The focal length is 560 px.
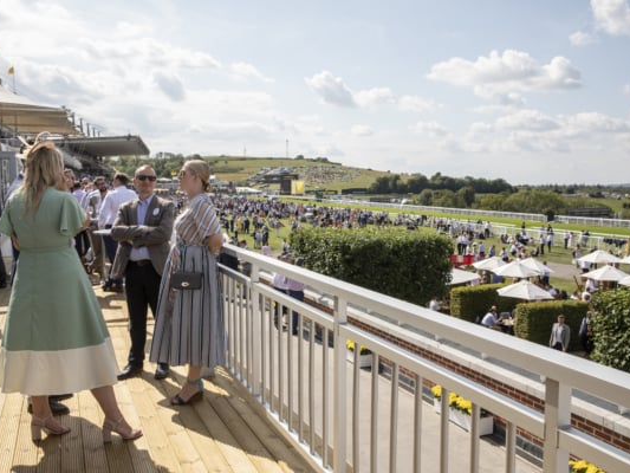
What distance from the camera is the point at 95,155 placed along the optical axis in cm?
6589

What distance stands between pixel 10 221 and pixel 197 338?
1364 millimetres

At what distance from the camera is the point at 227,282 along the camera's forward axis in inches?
163

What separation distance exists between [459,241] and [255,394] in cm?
3645

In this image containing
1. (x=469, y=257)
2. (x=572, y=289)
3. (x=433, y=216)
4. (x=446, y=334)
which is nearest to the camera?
(x=446, y=334)

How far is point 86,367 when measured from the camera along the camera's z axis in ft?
9.94

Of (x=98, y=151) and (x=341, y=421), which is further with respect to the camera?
(x=98, y=151)

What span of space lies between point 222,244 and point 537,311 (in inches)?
537

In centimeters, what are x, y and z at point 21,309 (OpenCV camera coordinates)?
(-154, 38, 294)

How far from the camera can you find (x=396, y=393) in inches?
83.1

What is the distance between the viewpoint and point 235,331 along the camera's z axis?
4199mm

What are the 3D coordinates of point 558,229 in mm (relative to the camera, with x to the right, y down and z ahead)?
(21135, -559, 48262)

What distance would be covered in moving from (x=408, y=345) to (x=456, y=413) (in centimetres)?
75

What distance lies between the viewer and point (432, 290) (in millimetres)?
20102

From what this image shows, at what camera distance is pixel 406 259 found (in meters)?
19.4

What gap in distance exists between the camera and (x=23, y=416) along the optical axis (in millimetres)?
3731

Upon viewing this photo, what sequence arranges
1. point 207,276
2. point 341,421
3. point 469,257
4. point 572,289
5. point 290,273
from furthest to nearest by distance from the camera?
1. point 469,257
2. point 572,289
3. point 207,276
4. point 290,273
5. point 341,421

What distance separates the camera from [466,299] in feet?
60.8

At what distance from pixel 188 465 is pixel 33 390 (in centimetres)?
92

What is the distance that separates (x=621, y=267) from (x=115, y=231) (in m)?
33.5

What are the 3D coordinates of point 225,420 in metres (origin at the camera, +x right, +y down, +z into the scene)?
(-0.59, 1.21, 3.68)

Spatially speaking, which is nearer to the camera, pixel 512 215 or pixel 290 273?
pixel 290 273

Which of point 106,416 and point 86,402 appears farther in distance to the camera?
point 86,402
